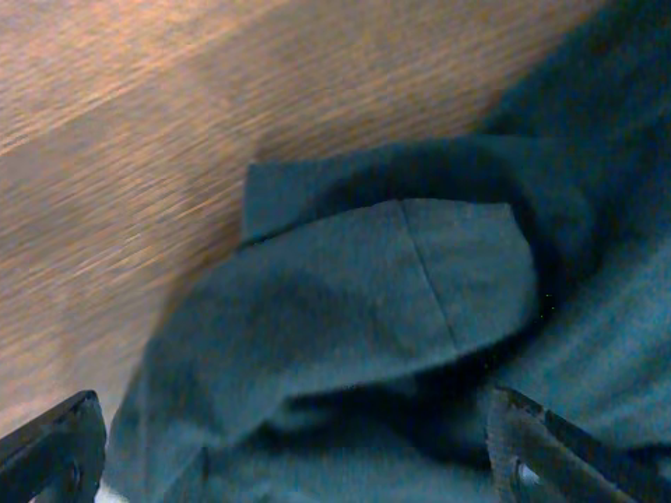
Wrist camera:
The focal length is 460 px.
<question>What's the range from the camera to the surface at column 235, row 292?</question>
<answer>0.148 m</answer>
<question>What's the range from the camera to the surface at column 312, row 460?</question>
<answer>0.154 m</answer>
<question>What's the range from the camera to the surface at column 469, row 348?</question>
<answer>0.150 m</answer>
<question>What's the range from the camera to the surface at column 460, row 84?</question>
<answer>0.164 m</answer>
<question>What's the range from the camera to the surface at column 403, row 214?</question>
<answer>0.148 m</answer>
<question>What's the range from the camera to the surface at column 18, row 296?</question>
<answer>0.160 m</answer>
